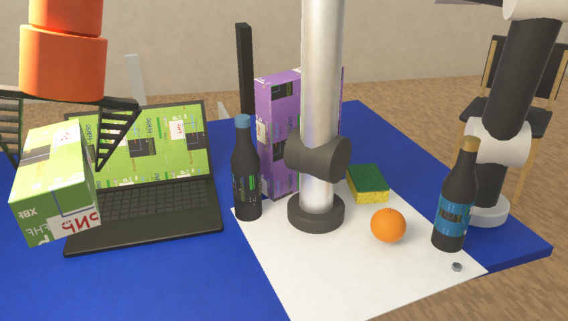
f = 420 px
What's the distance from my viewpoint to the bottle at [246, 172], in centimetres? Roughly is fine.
From the lens, the bottle at [246, 172] is about 83 centimeters away.
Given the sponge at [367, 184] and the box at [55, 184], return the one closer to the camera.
Between the sponge at [367, 184] and the box at [55, 184], the lens is nearest to the box.
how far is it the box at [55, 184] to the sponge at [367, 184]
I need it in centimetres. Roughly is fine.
The vector from the box at [55, 184] to the sponge at [367, 184] has a length of 73 centimeters.
